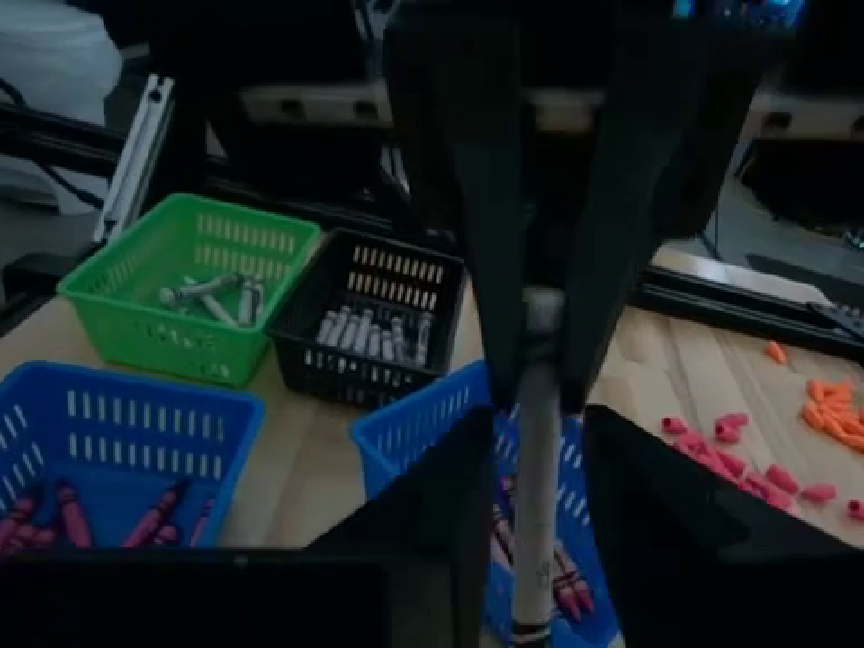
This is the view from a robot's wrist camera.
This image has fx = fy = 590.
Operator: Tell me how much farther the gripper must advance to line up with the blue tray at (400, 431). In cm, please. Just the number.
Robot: 18.4
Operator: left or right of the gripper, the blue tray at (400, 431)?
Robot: left
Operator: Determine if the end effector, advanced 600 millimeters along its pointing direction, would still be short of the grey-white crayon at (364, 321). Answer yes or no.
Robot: No
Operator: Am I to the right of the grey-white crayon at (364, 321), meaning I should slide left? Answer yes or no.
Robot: Yes
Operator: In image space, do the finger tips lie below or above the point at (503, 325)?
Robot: Below
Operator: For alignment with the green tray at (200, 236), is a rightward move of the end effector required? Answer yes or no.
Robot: No
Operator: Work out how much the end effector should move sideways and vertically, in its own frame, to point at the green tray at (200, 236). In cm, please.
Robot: 23.3 to the left / 3.8 down
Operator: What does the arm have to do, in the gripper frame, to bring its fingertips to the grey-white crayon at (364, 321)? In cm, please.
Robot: 10.4 to the left / 9.9 down / 33.0 forward
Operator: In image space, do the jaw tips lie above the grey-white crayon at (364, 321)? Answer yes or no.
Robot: No
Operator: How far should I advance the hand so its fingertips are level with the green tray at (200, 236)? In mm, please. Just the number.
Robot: 355
